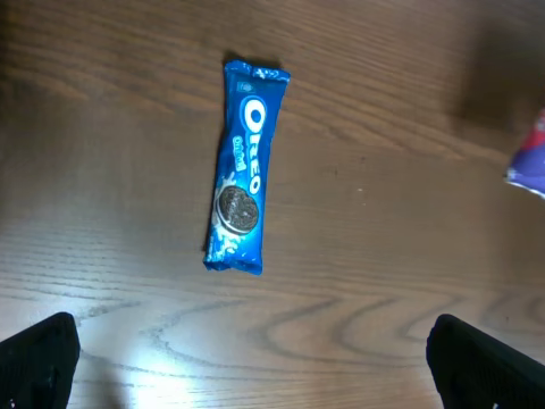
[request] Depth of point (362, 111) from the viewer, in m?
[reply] 0.419 metres
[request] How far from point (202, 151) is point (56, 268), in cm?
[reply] 16.9 centimetres
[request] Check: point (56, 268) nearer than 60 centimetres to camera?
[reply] yes
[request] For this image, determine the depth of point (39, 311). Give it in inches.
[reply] 12.3 inches
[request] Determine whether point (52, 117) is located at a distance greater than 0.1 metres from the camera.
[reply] yes
